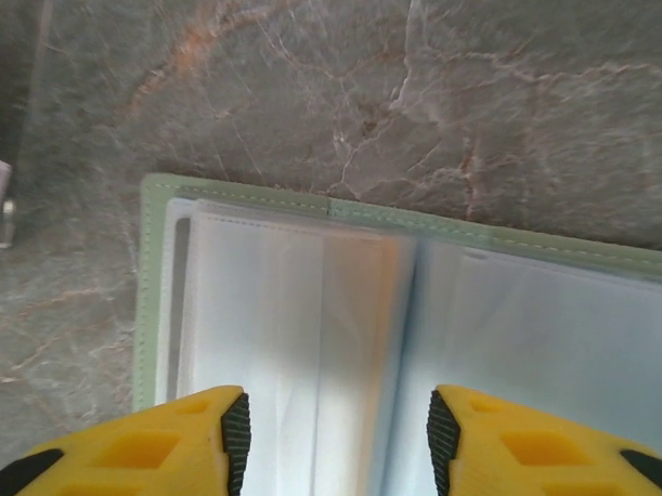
Prompt: Measured from the camera, is the spot at pixel (69, 13) farther than the sleeves located at (300, 336)?
Response: Yes

Prompt: Need the closer of the spot at pixel (374, 206) and the spot at pixel (130, 300) to the camera.
Response: spot at pixel (374, 206)

Prompt: please estimate depth for the spot at pixel (501, 275)
Report lengths in cm. Leave out the unit.
Response: 9.6

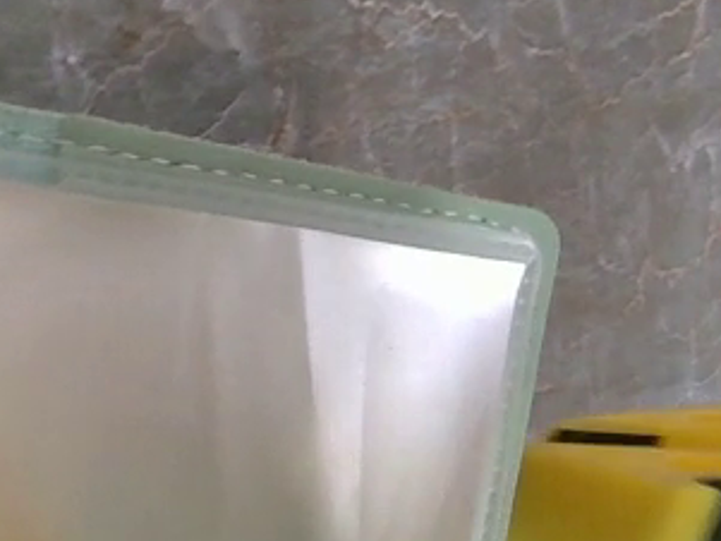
Prompt: Measured from the camera, is the spot at pixel (283, 379) farther than the spot at pixel (336, 29)?
Response: No

Prompt: Need the closer of the spot at pixel (238, 314) and the spot at pixel (647, 49) to the camera.
Response: spot at pixel (238, 314)

Prompt: please estimate depth for the spot at pixel (310, 451)
Report lengths in cm. Leave out the unit.
Response: 11.7

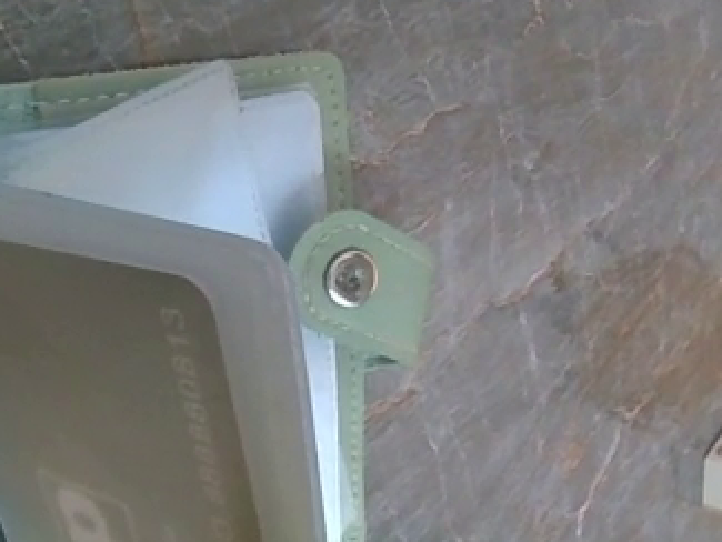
Prompt: Measured from the camera, is the grey card located at (136, 385) farther than the spot at pixel (472, 320)?
Response: No

Prompt: Need the closer of the spot at pixel (512, 518) and the spot at pixel (127, 536) to the camera.
Response: spot at pixel (127, 536)

Prompt: please estimate depth for the spot at pixel (594, 178)
Report lengths in cm. Leave out the unit.
Response: 24.4

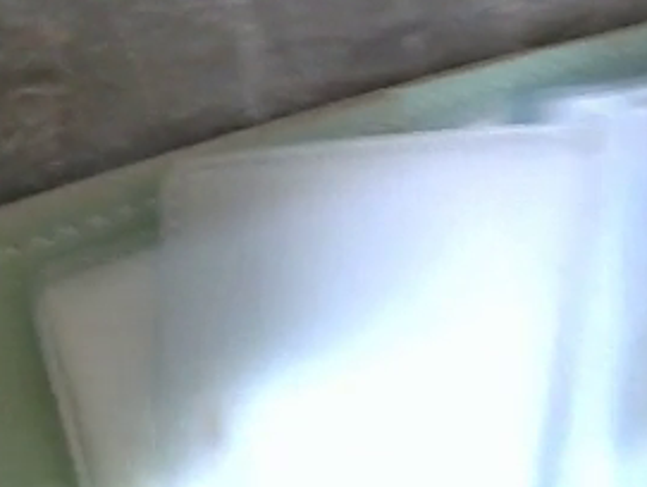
Prompt: please estimate depth for the spot at pixel (349, 461)
Report lengths in cm. Leave out the unit.
Response: 11.7

